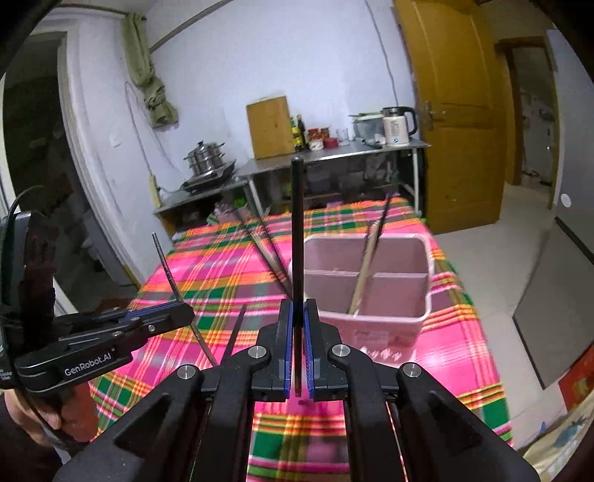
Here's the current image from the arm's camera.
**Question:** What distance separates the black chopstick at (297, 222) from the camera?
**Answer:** Roughly 0.09 m.

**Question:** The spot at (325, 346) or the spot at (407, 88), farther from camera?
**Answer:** It would be the spot at (407, 88).

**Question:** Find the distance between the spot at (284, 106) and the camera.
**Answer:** Roughly 1.37 m from the viewpoint.

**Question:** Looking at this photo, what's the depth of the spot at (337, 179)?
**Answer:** Roughly 1.59 m from the viewpoint.

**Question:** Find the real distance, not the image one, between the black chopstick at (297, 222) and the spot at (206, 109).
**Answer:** The distance is about 1.84 m.

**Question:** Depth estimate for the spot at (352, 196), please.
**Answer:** That's 1.49 m.

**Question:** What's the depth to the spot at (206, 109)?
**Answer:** That's 1.43 m.

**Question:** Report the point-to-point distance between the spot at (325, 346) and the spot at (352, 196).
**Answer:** Roughly 1.50 m in a straight line.

